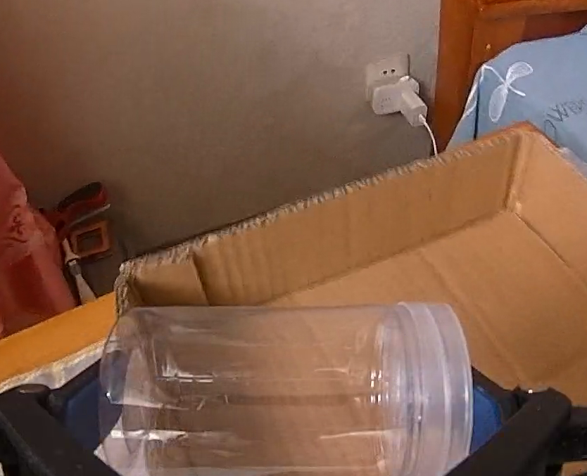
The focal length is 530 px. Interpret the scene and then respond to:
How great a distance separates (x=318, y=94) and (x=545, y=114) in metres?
0.42

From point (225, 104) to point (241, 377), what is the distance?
0.77 m

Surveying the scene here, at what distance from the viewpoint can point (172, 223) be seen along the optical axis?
96.6 centimetres

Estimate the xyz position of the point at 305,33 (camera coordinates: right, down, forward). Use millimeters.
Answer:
(20, -333, 810)

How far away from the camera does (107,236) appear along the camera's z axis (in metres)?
0.80

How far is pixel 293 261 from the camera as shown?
11.18 inches

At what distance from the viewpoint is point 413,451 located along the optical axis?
0.11 m

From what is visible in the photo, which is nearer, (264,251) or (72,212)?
(264,251)

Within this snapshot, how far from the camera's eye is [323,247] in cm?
28.6

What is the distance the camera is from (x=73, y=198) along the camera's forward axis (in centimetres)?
82.5

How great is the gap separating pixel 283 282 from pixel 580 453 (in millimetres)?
217

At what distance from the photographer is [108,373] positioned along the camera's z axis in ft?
0.38

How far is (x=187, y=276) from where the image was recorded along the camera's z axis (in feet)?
0.85

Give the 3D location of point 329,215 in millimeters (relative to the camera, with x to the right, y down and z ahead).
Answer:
(18, -12, 273)

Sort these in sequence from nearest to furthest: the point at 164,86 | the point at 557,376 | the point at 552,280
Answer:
1. the point at 557,376
2. the point at 552,280
3. the point at 164,86

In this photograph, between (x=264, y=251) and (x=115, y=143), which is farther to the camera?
(x=115, y=143)

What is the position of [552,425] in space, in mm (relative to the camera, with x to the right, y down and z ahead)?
(45, 33, 80)

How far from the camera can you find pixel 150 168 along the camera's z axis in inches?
34.34

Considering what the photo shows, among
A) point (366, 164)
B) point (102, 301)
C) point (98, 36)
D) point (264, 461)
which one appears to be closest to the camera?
point (264, 461)

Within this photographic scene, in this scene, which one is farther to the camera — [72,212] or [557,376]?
[72,212]

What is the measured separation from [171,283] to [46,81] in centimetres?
59.8

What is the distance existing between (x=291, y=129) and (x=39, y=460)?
2.911 feet

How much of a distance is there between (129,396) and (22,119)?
2.454 feet
